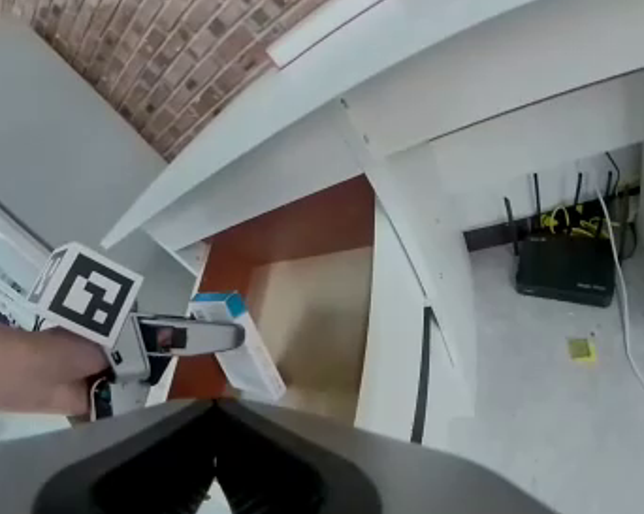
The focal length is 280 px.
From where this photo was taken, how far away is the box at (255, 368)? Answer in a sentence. The camera is separated from the box at (255, 368) by 28.9 centimetres.
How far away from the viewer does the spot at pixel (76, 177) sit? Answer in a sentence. Measured from the camera, the spot at pixel (76, 177) is 56.2 centimetres away.
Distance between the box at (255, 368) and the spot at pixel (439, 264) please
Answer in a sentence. The spot at pixel (439, 264) lies at a distance from the box at (255, 368) of about 27.0 centimetres.
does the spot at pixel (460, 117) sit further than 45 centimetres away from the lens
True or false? false
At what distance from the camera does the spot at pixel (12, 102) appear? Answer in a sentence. The camera is separated from the spot at pixel (12, 102) by 40.8 centimetres.
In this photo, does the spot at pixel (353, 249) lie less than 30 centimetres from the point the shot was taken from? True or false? false
